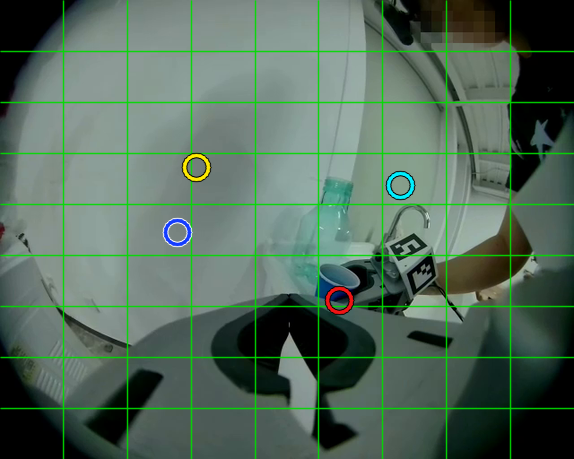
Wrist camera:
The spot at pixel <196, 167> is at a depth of 10.8 inches.
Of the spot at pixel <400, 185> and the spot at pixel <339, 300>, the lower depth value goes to the spot at pixel <339, 300>.
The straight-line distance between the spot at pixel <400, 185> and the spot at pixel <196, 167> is 43.4 inches.
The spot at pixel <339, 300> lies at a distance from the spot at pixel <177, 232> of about 15.8 inches.
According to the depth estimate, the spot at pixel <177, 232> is 12.0 inches from the camera.
